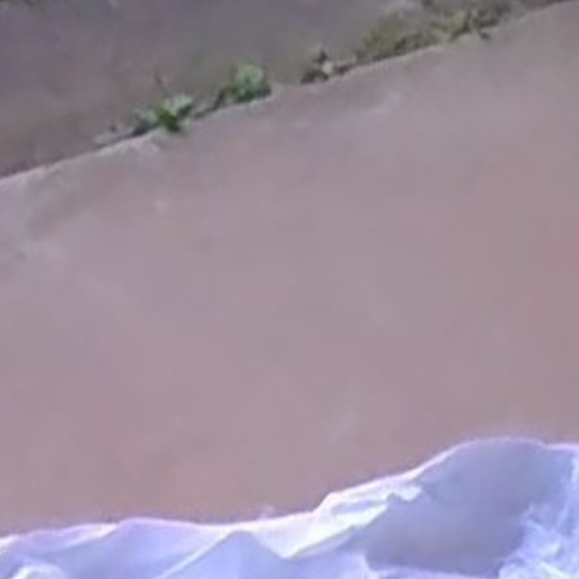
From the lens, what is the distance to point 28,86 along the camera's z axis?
1560mm

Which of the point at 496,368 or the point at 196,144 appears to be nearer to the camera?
the point at 496,368

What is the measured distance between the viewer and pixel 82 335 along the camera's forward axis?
3.958ft

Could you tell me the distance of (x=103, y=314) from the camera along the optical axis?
4.059ft

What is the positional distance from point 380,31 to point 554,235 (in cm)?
47.5

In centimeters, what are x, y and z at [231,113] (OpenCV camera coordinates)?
(-6.4, -19.5, 155.2)

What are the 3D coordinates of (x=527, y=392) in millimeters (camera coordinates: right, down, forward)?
(214, 92, 1225)

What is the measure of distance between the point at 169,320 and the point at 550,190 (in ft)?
1.48

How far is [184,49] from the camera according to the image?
1610 mm

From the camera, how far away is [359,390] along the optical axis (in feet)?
4.02

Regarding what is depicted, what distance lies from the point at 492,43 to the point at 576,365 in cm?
59.7

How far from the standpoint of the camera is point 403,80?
1618mm

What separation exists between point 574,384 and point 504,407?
69 millimetres

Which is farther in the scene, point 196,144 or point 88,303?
point 196,144

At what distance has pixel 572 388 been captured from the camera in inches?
48.33

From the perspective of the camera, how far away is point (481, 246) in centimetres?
134.7

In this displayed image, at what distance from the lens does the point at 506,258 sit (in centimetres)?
133.9

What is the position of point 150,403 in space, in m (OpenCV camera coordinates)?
(-0.117, 0.096, 1.161)

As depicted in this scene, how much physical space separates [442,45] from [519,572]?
87.4 cm

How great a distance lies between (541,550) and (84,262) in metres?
0.53
